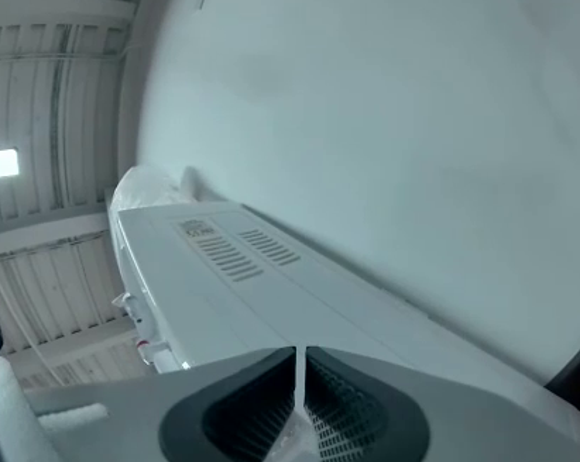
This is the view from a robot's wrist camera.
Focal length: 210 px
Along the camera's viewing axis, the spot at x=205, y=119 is 0.58 m out.
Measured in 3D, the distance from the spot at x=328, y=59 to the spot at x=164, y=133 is 0.83 m.
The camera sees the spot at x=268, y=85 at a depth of 0.40 m.
